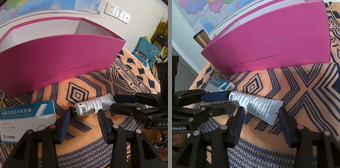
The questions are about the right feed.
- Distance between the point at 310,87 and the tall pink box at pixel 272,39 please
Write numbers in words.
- Nine centimetres.
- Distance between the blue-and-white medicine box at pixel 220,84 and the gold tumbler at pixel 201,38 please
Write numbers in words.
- Forty-one centimetres.
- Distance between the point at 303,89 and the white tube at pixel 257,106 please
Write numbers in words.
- Seven centimetres.
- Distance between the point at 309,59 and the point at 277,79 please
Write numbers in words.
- Seven centimetres.
